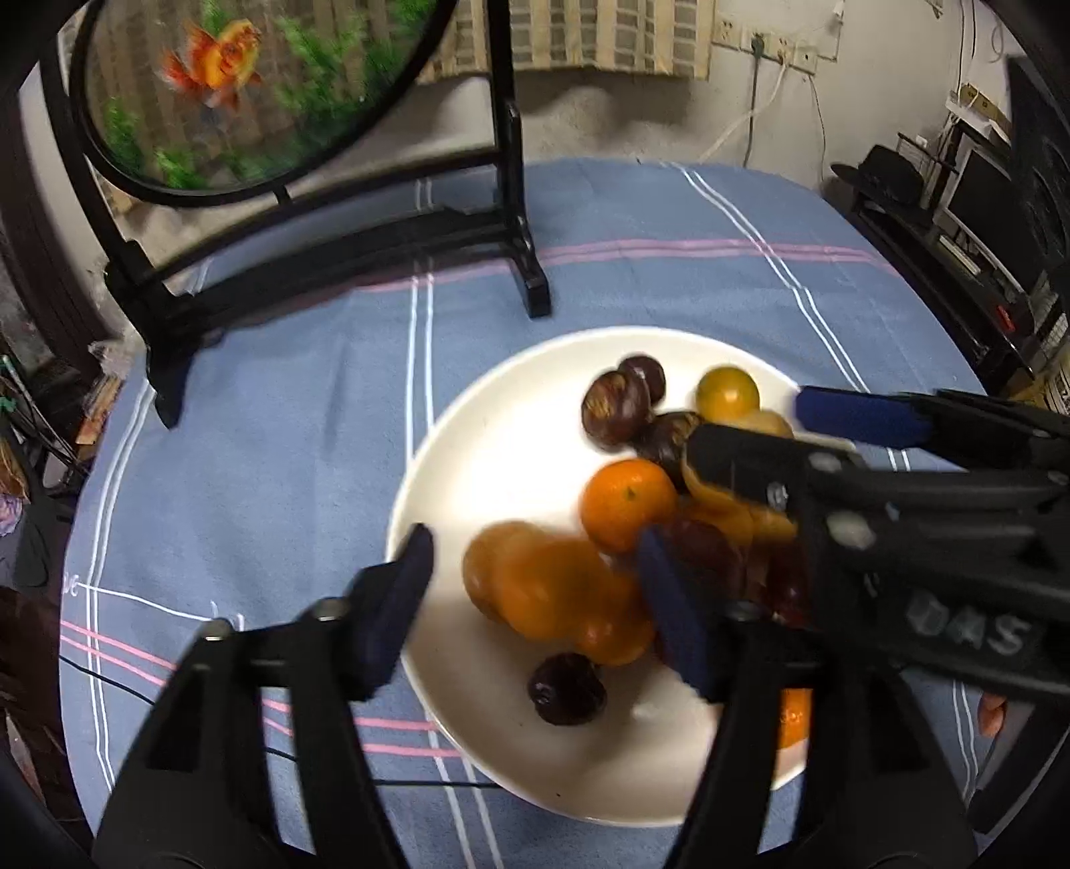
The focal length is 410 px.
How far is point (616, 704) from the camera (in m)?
0.147
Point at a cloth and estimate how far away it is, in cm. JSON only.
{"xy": [251, 511], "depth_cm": 20.7}
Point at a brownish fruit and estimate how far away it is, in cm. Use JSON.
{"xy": [614, 412], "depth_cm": 19.8}
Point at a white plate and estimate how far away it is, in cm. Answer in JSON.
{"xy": [510, 450], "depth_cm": 21.4}
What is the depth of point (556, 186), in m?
0.388
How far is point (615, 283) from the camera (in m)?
0.300
